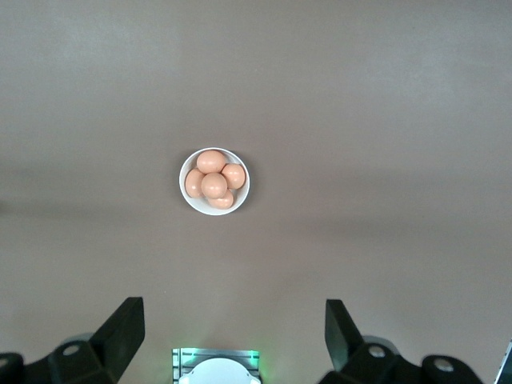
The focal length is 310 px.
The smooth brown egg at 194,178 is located 391 millimeters from the end effector's fingertips.
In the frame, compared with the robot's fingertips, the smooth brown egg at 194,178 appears higher.
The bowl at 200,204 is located 398 millimeters from the end effector's fingertips.
